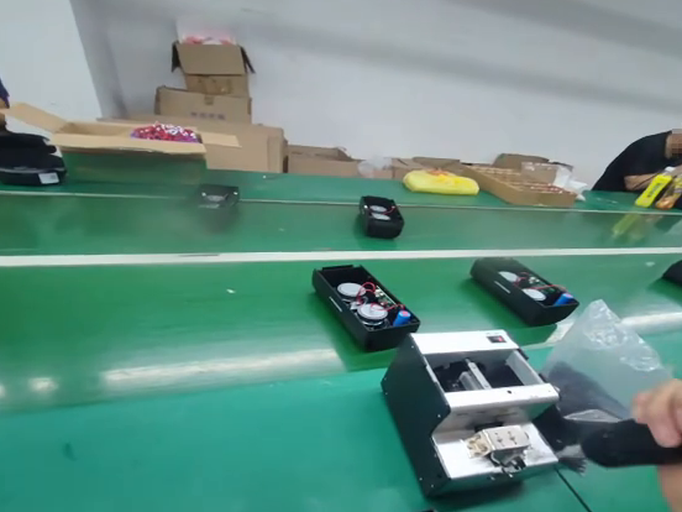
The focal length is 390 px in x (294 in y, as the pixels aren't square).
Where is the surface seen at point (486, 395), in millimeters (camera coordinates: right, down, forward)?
(139, 177, 340)

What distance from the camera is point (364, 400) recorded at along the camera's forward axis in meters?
0.47

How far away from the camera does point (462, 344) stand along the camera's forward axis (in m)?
0.41

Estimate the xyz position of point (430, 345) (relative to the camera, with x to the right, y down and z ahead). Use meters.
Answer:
(0.097, 0.129, 0.400)

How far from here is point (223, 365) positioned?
0.54 m

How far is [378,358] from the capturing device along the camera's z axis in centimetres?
55.5

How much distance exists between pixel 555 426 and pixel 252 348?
0.43m

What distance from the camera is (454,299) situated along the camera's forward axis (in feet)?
2.43

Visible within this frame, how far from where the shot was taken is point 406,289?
73.2 cm

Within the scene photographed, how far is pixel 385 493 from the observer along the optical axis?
1.145 ft

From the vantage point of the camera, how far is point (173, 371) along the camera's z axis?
51.6 centimetres

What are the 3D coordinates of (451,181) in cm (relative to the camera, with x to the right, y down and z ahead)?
(40.7, -34.7, 148.6)

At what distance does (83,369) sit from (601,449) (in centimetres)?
58.7

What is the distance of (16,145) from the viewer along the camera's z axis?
3.967ft

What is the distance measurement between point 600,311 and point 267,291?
51.6 cm
